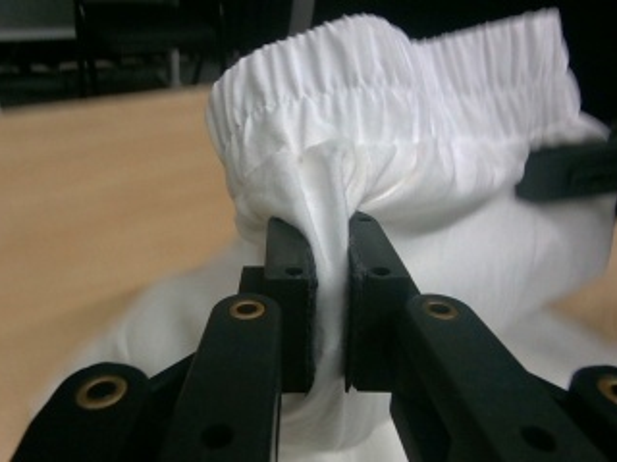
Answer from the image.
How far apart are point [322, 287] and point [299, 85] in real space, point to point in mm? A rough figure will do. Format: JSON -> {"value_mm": 56}
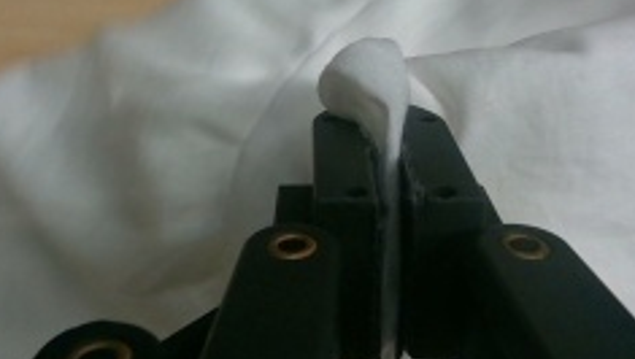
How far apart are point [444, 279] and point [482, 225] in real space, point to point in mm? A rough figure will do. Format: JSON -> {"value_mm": 9}
